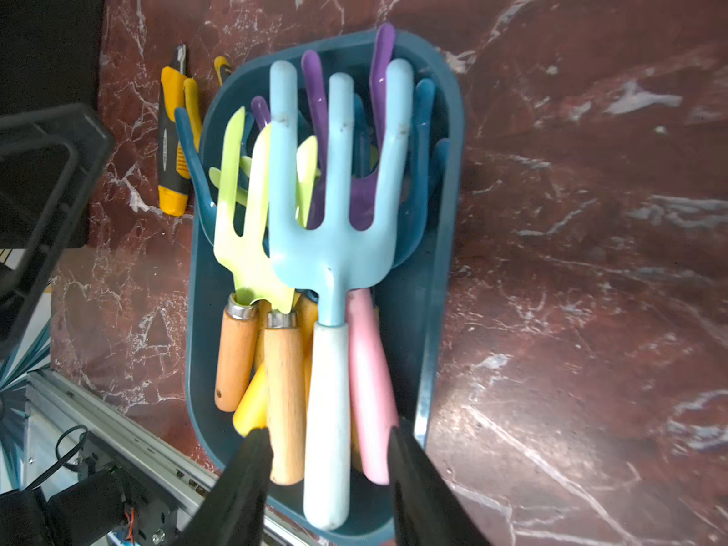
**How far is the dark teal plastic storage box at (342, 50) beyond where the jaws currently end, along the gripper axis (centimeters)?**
12.2 centimeters

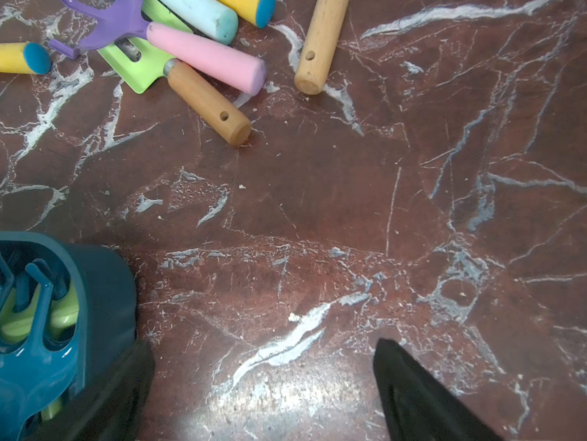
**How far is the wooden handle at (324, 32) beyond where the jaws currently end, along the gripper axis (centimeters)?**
15.9 centimeters

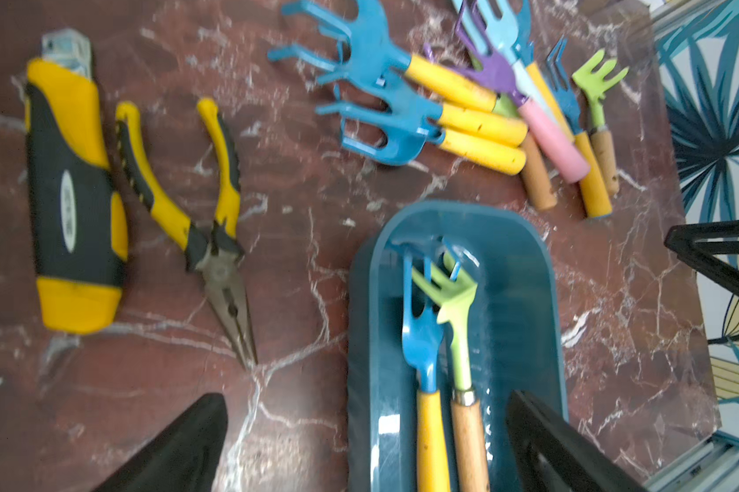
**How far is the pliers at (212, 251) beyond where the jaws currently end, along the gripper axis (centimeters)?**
9.6 centimeters

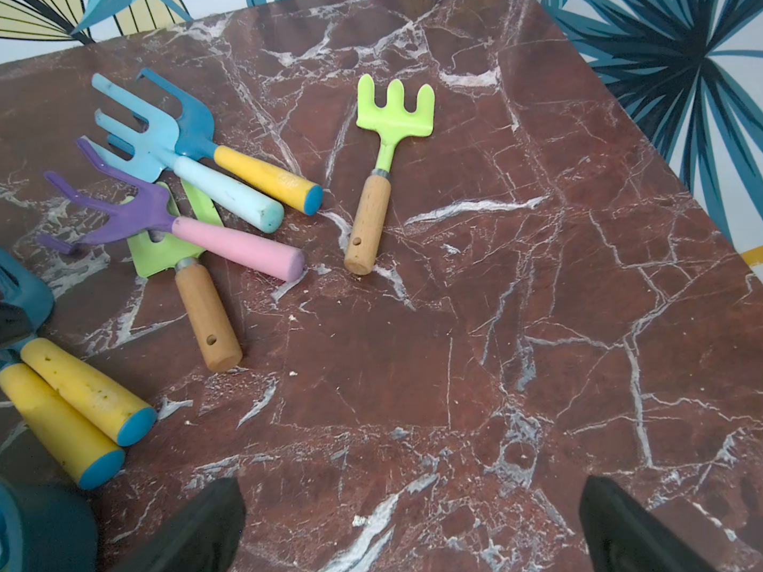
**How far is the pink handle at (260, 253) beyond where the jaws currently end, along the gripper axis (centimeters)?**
19.3 centimeters

